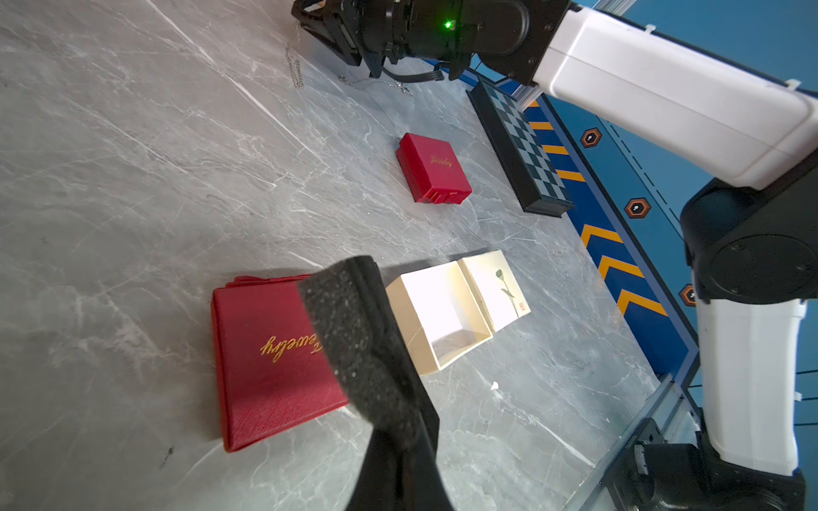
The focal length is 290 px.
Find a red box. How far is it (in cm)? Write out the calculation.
Location: (436, 178)
Endpoints: (419, 135), (446, 202)
Apparent span = √((446 - 419)² + (202 - 135)²) = 72 px
Real span ≈ 9.4 cm
Distance from the camera = focal length · real span / apparent span = 290 · 9.4 / 72 = 37.9 cm
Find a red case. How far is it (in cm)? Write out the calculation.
Location: (279, 387)
Endpoints: (239, 277), (287, 429)
Apparent span = √((287 - 239)² + (429 - 277)²) = 159 px
Real span ≈ 9.3 cm
Distance from the camera = focal length · real span / apparent span = 290 · 9.3 / 159 = 17.0 cm
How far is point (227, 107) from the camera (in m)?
0.280
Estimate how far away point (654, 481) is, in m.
0.360
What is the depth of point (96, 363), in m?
0.159
